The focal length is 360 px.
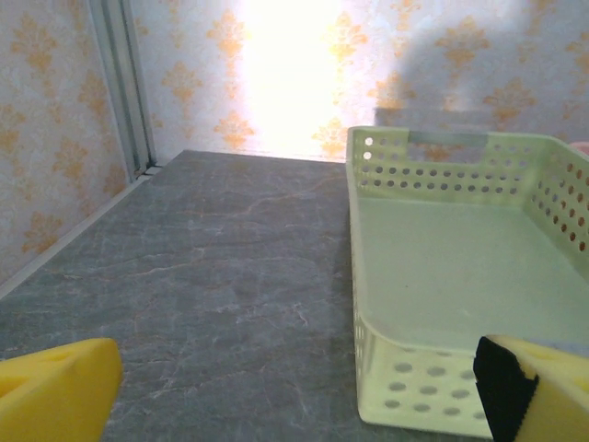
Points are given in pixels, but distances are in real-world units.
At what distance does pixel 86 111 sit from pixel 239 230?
26.5 centimetres

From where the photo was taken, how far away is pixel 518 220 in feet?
1.230

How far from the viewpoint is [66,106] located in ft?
1.361

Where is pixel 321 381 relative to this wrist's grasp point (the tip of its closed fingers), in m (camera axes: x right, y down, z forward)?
(0.018, 0.062, 0.124)

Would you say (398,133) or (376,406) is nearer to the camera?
(376,406)

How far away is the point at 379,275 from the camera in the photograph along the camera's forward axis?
0.968ft

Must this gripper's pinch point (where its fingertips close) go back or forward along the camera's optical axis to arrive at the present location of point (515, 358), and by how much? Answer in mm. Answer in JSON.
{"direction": "back", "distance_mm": 17}

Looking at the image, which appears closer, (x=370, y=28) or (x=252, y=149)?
(x=370, y=28)

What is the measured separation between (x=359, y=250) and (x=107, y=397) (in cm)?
13.4

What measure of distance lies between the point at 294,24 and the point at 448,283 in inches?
13.85

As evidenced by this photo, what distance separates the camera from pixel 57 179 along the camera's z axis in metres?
0.413

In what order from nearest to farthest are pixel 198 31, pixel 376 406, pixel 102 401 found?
pixel 102 401 → pixel 376 406 → pixel 198 31

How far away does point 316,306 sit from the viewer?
27.2 cm

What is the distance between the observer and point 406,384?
0.535 ft

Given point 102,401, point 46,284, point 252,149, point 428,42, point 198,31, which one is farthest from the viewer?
point 252,149

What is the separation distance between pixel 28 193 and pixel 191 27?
11.00 inches

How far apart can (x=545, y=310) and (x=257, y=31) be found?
0.426 metres

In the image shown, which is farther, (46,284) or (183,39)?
(183,39)

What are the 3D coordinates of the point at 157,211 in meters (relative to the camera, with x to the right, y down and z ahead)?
(-0.142, -0.011, 0.388)

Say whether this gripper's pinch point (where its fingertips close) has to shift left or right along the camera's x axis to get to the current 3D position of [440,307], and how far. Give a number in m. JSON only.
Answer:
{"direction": "right", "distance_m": 0.110}

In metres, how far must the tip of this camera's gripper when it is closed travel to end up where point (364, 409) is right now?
0.120

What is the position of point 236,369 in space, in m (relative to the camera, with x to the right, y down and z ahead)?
(-0.034, 0.092, 0.224)

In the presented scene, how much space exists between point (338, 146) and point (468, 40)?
19.9 centimetres

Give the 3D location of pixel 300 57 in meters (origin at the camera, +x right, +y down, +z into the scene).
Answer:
(0.013, -0.210, 0.460)

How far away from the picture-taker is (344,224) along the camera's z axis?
372mm

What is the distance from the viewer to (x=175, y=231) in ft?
1.164

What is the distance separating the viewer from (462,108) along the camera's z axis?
0.458 metres
